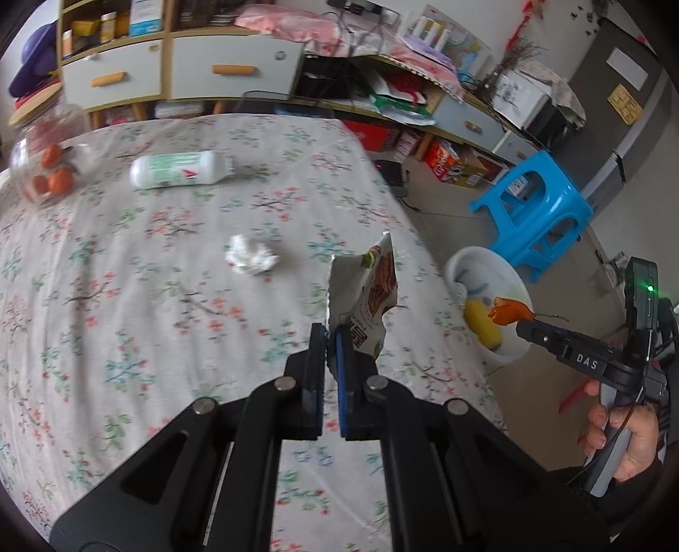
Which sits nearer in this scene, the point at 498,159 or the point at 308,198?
the point at 308,198

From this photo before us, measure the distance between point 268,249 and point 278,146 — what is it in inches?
7.27

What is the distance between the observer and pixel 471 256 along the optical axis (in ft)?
1.23

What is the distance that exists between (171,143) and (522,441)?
44.76 inches

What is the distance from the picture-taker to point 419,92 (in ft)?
2.70

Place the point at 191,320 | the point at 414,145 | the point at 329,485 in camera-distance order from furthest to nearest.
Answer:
the point at 414,145 → the point at 191,320 → the point at 329,485

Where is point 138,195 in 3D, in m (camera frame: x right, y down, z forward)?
(-0.210, -0.078, 0.222)

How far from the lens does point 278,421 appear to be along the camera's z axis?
2.37 inches

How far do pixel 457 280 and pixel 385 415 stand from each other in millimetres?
429

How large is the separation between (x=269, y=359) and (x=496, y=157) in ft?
5.00

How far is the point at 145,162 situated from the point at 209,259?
13.1 cm

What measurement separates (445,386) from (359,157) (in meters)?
0.33

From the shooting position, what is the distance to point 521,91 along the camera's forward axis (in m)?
0.81

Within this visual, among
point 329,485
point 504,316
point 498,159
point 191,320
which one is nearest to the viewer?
point 329,485

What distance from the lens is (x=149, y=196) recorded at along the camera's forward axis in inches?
8.91

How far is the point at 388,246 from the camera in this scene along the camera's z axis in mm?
148

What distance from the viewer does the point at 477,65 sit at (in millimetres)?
839

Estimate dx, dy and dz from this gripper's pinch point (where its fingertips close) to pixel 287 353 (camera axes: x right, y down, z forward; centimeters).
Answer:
(-3.3, 3.3, 6.4)

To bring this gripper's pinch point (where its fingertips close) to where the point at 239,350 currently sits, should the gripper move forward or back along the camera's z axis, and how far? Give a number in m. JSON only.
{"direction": "forward", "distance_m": 0.054}

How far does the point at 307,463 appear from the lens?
151 mm

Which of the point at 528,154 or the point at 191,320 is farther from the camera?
the point at 528,154

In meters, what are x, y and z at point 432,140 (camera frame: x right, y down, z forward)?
(0.477, -0.591, 1.050)

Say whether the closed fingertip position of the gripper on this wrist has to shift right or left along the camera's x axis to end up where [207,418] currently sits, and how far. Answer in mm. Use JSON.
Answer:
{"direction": "left", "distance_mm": 32}

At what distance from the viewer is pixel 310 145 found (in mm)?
348

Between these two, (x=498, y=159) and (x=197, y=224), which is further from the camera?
(x=498, y=159)

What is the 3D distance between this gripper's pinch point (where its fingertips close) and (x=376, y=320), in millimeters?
27

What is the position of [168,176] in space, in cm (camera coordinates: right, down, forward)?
(-16.6, -9.3, 21.9)
